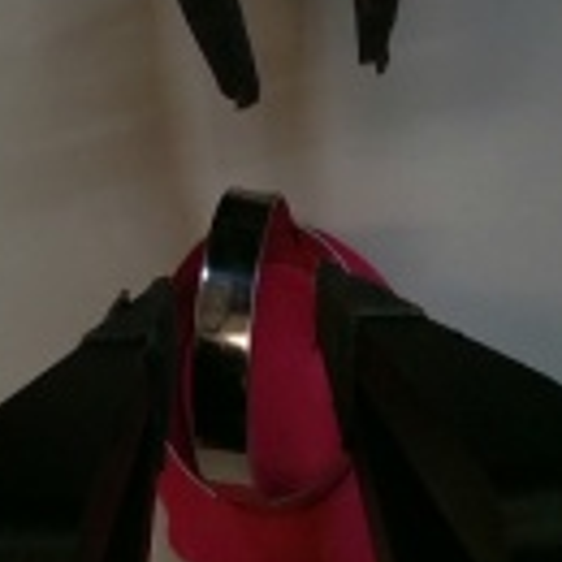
1. Depth to pixel (2,201), please. Give it in cm. Leave out the unit.
24.1
2. Could you estimate how far pixel (32,287) is from the camera, in cm? Leave out the unit.
23.2
3. what is distance of pixel (443,179) to the camera
Give it in cm. Leave out the unit.
22.5
